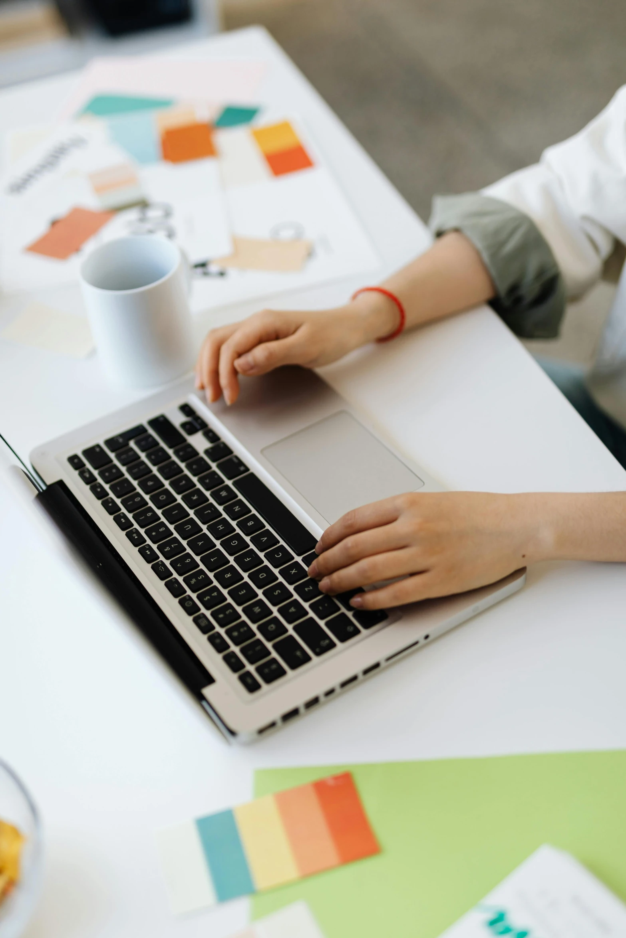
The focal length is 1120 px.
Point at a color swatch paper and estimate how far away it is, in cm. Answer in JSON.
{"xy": [265, 843], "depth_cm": 66.0}
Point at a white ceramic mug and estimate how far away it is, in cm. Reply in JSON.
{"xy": [140, 309], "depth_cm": 83.8}
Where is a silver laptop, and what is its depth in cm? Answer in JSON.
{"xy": [241, 540], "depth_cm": 77.0}
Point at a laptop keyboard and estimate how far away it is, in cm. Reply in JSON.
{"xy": [219, 547], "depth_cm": 76.7}
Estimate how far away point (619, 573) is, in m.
0.769
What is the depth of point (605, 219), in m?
0.950
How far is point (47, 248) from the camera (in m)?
1.027
